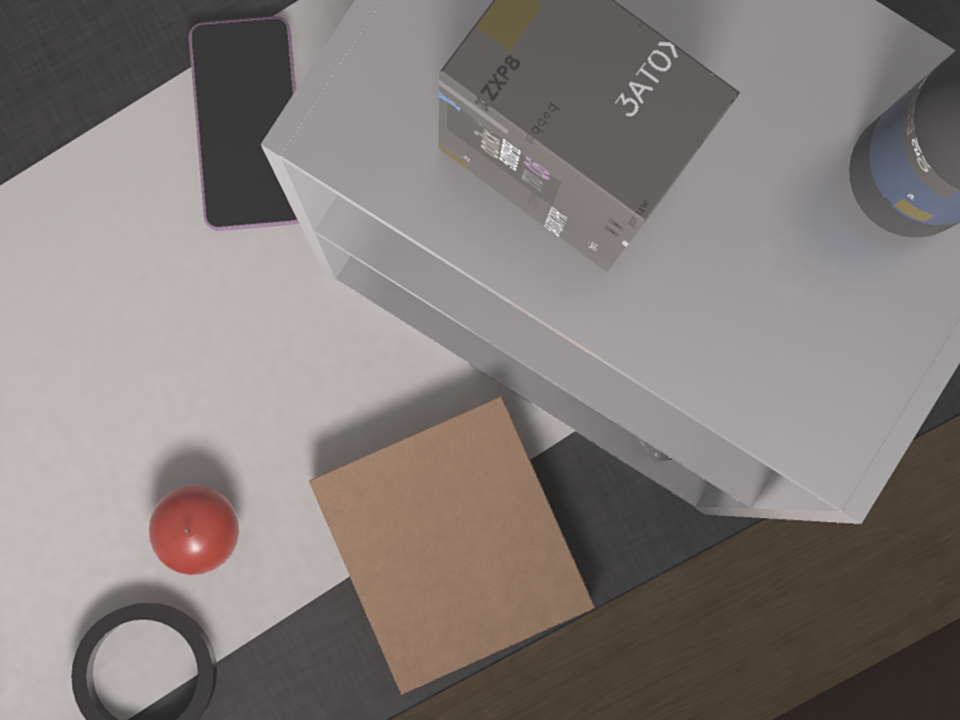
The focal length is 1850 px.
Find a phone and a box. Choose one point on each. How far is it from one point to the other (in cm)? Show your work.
Phone: pixel (240, 117), depth: about 131.8 cm
Box: pixel (451, 544), depth: about 126.6 cm
Gap in the image plane: about 33.4 cm
Depth gap = 131.8 - 126.6 = 5.2 cm
Total distance = sqrt(gap in the image plane^2 + depth gap^2) = sqrt(33.4^2 + 5.2^2) = 33.8 cm
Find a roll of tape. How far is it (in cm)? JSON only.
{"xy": [134, 613], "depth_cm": 127.4}
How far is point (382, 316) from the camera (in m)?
1.318
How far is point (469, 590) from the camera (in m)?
1.264
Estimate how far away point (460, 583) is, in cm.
126.4
